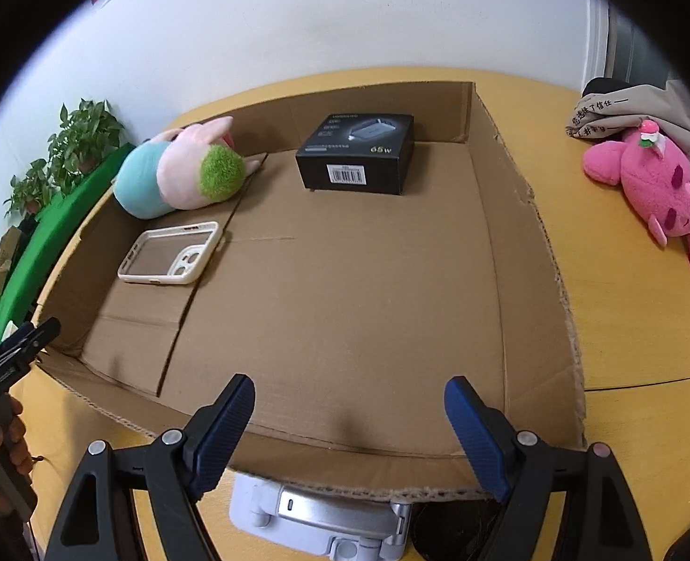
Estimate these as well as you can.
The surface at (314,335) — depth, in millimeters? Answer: 196
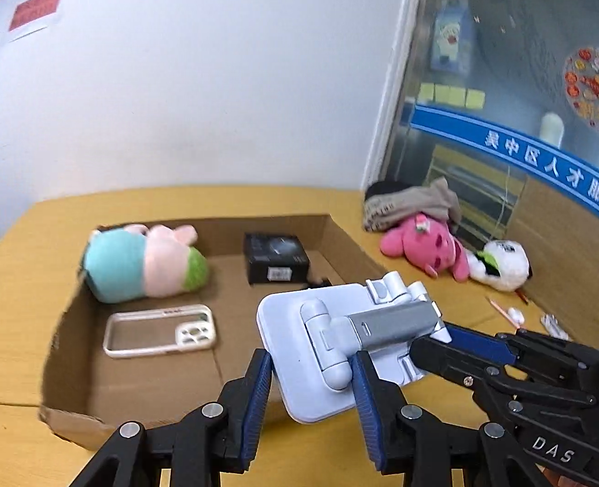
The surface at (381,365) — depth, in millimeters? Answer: 136
